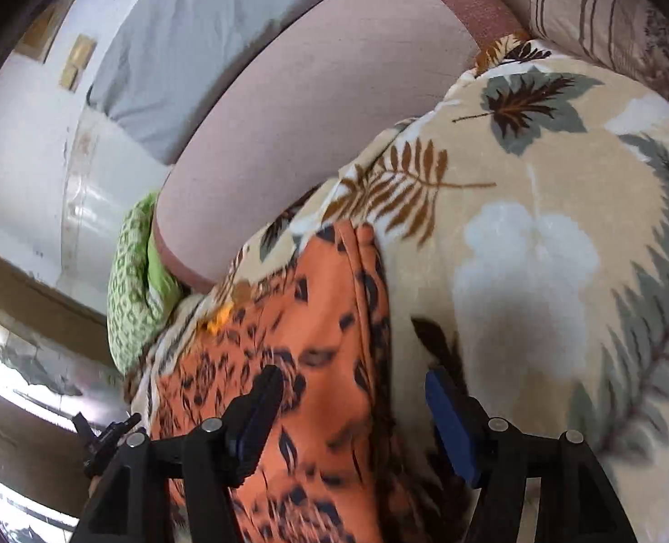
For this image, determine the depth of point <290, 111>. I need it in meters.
0.334 m
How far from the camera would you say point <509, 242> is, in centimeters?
13.4 cm
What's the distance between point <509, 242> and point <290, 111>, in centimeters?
32.5 cm
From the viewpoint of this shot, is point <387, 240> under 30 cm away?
yes
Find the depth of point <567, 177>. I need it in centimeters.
12.1 cm
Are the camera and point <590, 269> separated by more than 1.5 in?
yes
